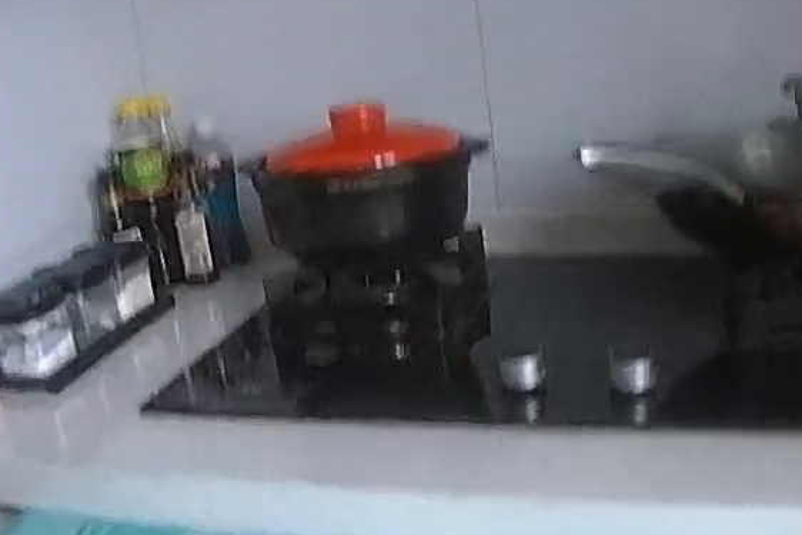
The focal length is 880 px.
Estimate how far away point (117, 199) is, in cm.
104.2
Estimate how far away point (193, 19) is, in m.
1.093
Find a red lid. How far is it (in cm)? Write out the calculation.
Position in the image: (363, 140)
Edge pixels: (287, 144), (448, 128)
Apparent size = sqrt((448 - 287)^2 + (144 - 128)^2) = 162 px
Physical size ≈ 15.8 cm
Depth = focal length * physical size / apparent size = 880 * 15.8 / 162 = 85.8 cm
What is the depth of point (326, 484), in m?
0.616
